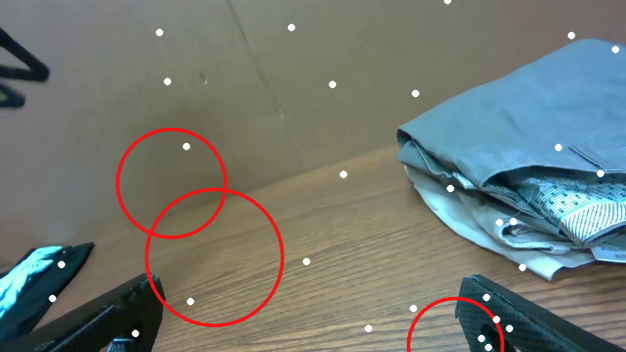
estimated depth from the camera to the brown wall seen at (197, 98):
58 centimeters
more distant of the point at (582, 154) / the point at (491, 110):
the point at (491, 110)
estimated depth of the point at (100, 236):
76 centimeters
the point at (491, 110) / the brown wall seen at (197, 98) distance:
48 centimeters
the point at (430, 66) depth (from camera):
54 centimeters
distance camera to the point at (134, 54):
54 centimeters
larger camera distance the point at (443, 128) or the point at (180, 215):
the point at (180, 215)
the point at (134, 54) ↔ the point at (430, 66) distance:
51 centimeters
